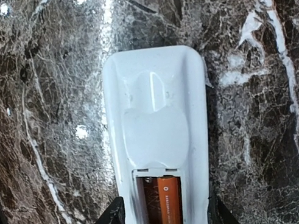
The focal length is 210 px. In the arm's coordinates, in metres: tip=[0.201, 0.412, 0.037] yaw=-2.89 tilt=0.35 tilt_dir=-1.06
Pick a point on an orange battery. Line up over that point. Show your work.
Orange battery: pixel (169, 206)
Where the gripper would land: (166, 204)
Error right in the image ≈ 0.002 m
Error up in the image ≈ -0.001 m
Image right, in the arm's axes = (cos(yaw), sin(yaw)) = (cos(-2.89), sin(-2.89)) = (-0.969, -0.249)
Image up, in the arm's axes = (-sin(yaw), cos(yaw)) = (0.249, -0.969)
Move = error right × image right + error up × image up = 0.002 × (-0.969, -0.249) + (-0.001) × (0.249, -0.969) = (-0.002, 0.000) m
New position = tip + move = (0.201, 0.412) + (-0.002, 0.000) = (0.199, 0.412) m
Distance to move = √((-0.002)² + 0.000²) = 0.002 m
Lined up before moving (within 0.02 m)? 0.002 < 0.02, so yes
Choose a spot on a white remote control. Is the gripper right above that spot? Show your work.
White remote control: pixel (156, 136)
Where the gripper would land: (166, 204)
Error right in the image ≈ -0.004 m
Error up in the image ≈ 0.036 m
Image right, in the arm's axes = (cos(yaw), sin(yaw)) = (cos(-2.89), sin(-2.89)) = (-0.969, -0.249)
Image up, in the arm's axes = (-sin(yaw), cos(yaw)) = (0.249, -0.969)
Move = error right × image right + error up × image up = -0.004 × (-0.969, -0.249) + 0.036 × (0.249, -0.969) = (0.013, -0.034) m
New position = tip + move = (0.201, 0.412) + (0.013, -0.034) = (0.214, 0.378) m
Distance to move = √(0.013² + (-0.034)²) = 0.036 m
Lined up (within 0.02 m)? 0.036 ≥ 0.02, so no
